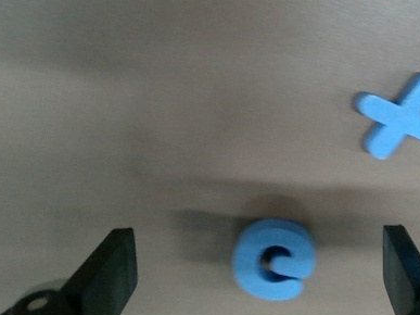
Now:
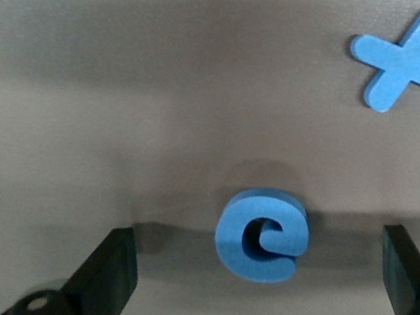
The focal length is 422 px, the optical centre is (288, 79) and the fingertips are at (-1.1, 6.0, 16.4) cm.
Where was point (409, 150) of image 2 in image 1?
[401, 189]
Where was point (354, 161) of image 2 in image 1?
[353, 197]
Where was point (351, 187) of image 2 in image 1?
[350, 218]
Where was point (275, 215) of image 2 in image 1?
[286, 244]
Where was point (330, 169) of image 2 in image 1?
[333, 204]
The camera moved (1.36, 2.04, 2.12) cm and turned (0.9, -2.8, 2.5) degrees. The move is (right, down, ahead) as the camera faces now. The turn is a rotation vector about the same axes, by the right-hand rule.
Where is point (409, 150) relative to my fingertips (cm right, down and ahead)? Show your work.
Same point in image 1: (401, 189)
Lens distortion: small
With the camera's turn undone = (401, 189) rotated by (-0.9, 2.8, -2.5) degrees = (429, 192)
Shift in y = 192 - 150 = 42 px
Pixels from centre = 192 - 79 = 113 px
Depth = (focal length * move down - pixels from centre * move ahead) / shift = (422 * 2.04 - 113 * 2.12) / 42 = (860.88 - 239.56) / 42 = 621.32 / 42 = 14.8 cm
Right of the camera = (x - centre x) * depth / focal length = (409 - 288) * 14.8 / 422 = 4.2 cm
Down from the camera = (y - centre y) * depth / focal length = (150 - 79) * 14.8 / 422 = 2.5 cm
Offset = (right, down, depth) - fingertips = (4.2, 2.5, 14.8) - (-1.1, 6.0, 16.4) = (5.3, -3.5, -1.6) cm
Between the fingers? no
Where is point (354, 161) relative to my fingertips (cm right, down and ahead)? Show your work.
Same point in image 1: (353, 197)
Lens distortion: small
With the camera's turn undone = (353, 197) rotated by (-0.9, 2.8, -2.5) degrees = (380, 202)
Shift in y = 202 - 161 = 41 px
Pixels from centre = 202 - 79 = 123 px
Depth = (focal length * move down - pixels from centre * move ahead) / shift = (422 * 2.04 - 123 * 2.12) / 41 = (860.88 - 260.76) / 41 = 600.12 / 41 = 14.6 cm
Right of the camera = (x - centre x) * depth / focal length = (354 - 288) * 14.6 / 422 = 2.3 cm
Down from the camera = (y - centre y) * depth / focal length = (161 - 79) * 14.6 / 422 = 2.8 cm
Offset = (right, down, depth) - fingertips = (2.3, 2.8, 14.6) - (-1.1, 6.0, 16.4) = (3.4, -3.2, -1.8) cm
Between the fingers? no
